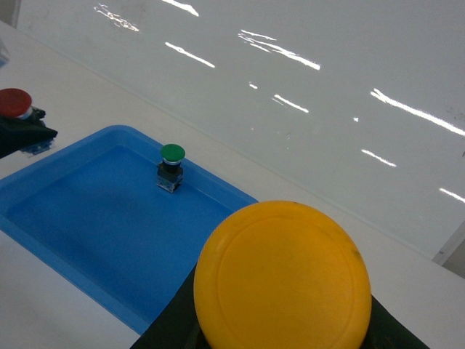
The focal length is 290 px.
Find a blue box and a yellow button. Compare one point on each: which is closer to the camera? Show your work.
Blue box: pixel (80, 219), depth ≈ 40.5 cm
Yellow button: pixel (283, 280), depth ≈ 6.5 cm
Depths: 6.5 < 40.5
Closer: yellow button
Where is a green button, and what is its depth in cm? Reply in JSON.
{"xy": [172, 163], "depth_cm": 44.0}
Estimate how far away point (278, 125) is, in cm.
59.1
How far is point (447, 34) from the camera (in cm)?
46.2
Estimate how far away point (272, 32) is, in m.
0.551
